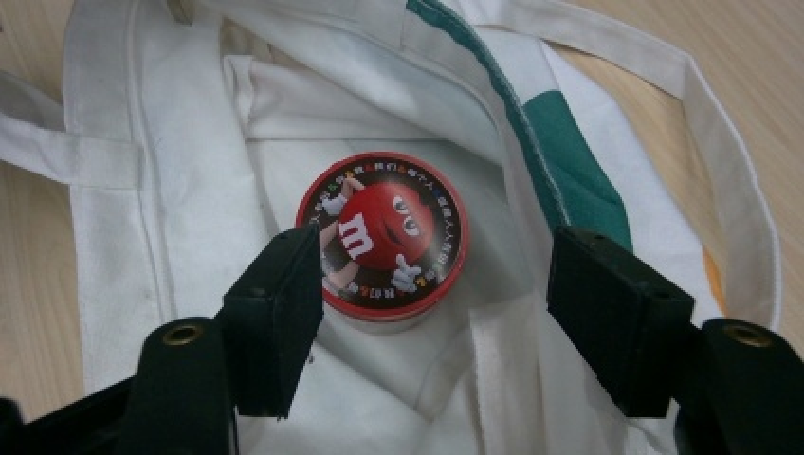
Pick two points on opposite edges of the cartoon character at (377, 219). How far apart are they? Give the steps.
Real span ≈ 3.2 cm
Opposite edges: (375, 268), (380, 183)
Span in the image = √((380 - 375)² + (268 - 183)²) = 85 px
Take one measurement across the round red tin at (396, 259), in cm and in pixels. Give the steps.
Real span ≈ 6.5 cm
Opposite edges: (357, 156), (418, 316)
Span in the image = √((418 - 357)² + (316 - 156)²) = 171 px
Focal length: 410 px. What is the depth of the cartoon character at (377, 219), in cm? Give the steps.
Distance from the camera = focal length × real span / span in the image = 410 × 3.2 / 85 = 15.4 cm
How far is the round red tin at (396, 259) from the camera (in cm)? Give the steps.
Distance from the camera = focal length × real span / span in the image = 410 × 6.5 / 171 = 15.6 cm
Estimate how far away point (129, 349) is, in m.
0.166
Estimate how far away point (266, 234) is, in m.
0.211
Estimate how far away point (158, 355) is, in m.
0.060
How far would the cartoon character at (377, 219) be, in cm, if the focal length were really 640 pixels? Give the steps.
Distance from the camera = focal length × real span / span in the image = 640 × 3.2 / 85 = 24.1 cm
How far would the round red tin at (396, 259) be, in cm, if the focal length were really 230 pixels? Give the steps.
Distance from the camera = focal length × real span / span in the image = 230 × 6.5 / 171 = 8.7 cm
